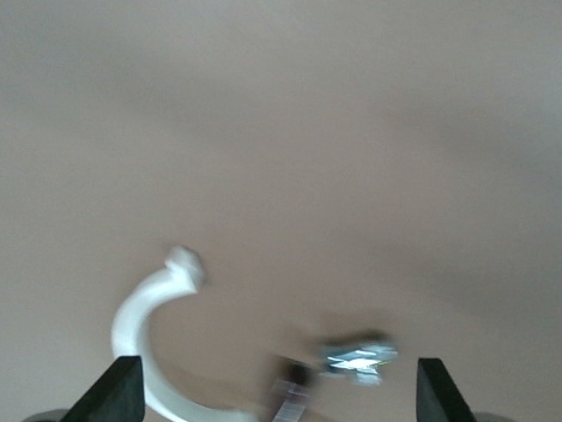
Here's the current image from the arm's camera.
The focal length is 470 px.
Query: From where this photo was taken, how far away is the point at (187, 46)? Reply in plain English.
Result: In this image, the depth of the point at (187, 46) is roughly 33.8 centimeters.
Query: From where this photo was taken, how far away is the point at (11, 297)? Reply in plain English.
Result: In this image, the depth of the point at (11, 297) is roughly 45.6 centimeters.
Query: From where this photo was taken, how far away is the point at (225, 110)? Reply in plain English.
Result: In this image, the depth of the point at (225, 110) is roughly 34.9 centimeters.
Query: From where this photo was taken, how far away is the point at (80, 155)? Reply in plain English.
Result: In this image, the depth of the point at (80, 155) is roughly 38.7 centimeters.
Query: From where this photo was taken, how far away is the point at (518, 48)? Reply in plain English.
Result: In this image, the depth of the point at (518, 48) is roughly 29.5 centimeters.
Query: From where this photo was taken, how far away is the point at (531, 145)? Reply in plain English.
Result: In this image, the depth of the point at (531, 145) is roughly 31.4 centimeters.
